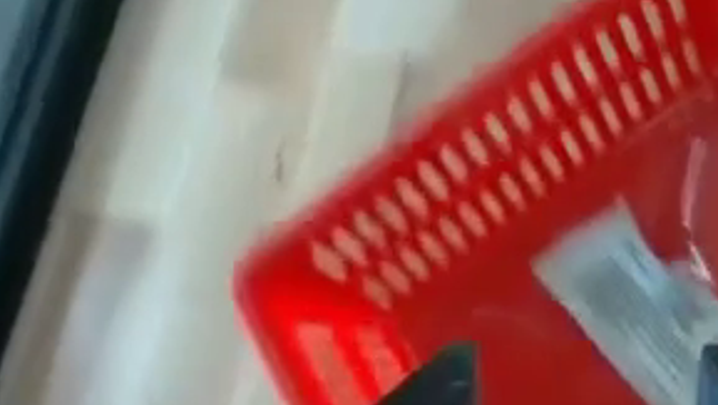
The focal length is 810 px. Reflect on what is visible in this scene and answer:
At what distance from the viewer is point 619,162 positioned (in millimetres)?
226

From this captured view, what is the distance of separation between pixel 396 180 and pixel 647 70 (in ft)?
0.246

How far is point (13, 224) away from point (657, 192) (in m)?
0.225

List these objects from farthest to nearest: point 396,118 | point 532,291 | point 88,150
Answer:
1. point 88,150
2. point 396,118
3. point 532,291

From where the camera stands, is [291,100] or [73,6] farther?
[73,6]

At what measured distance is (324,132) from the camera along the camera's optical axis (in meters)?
0.280

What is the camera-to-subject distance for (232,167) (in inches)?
11.53

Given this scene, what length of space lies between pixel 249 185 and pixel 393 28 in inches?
2.86

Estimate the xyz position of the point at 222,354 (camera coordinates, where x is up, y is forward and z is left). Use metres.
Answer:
(-0.049, 0.272, 0.043)

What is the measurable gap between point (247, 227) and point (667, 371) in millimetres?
148

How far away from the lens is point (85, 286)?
12.01 inches

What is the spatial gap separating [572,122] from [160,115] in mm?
163

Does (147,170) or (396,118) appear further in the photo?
(147,170)

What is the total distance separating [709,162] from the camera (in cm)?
21.5

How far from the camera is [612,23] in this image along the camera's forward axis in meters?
0.194

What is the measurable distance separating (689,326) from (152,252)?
7.27 inches

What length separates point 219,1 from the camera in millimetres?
319

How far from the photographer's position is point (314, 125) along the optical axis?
0.928 feet

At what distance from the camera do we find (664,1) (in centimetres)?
19.4

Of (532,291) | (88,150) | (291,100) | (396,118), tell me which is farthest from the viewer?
(88,150)

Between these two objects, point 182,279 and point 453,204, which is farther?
point 182,279

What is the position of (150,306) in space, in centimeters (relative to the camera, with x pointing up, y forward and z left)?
(-3.6, 29.0, 6.9)

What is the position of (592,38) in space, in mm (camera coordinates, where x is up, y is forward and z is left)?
(41, 195, -58)
